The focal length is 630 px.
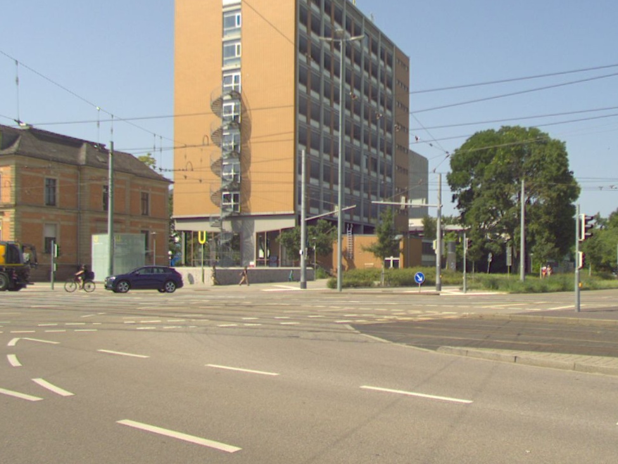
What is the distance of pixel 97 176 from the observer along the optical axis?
207 ft

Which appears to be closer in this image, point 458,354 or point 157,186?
point 458,354

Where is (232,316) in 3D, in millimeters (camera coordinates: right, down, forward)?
(-2504, 2695, 20728)

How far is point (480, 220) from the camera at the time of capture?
3091 inches

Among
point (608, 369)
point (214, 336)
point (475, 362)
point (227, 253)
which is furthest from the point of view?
point (227, 253)

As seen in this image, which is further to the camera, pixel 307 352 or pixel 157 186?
pixel 157 186

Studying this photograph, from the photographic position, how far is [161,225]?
72276 millimetres

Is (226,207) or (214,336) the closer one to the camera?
(214,336)

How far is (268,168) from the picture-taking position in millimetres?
76524

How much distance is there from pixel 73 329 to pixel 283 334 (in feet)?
18.4

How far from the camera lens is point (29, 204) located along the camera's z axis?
2245 inches

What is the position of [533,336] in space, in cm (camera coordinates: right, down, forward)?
(521, 235, 1440)

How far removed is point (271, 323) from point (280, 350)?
6.00 metres

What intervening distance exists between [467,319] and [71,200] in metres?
50.3

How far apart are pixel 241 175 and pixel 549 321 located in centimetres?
6263

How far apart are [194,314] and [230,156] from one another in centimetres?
5677

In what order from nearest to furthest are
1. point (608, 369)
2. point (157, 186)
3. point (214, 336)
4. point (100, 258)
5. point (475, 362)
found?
point (608, 369) → point (475, 362) → point (214, 336) → point (100, 258) → point (157, 186)

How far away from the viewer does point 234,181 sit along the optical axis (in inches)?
3053

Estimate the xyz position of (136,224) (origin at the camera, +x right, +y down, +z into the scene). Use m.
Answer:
(-18.49, -0.71, 68.68)

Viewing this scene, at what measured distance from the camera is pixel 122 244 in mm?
54420

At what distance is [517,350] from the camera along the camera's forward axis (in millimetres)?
11905

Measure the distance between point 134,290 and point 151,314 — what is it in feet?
54.1

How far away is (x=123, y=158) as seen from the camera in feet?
233
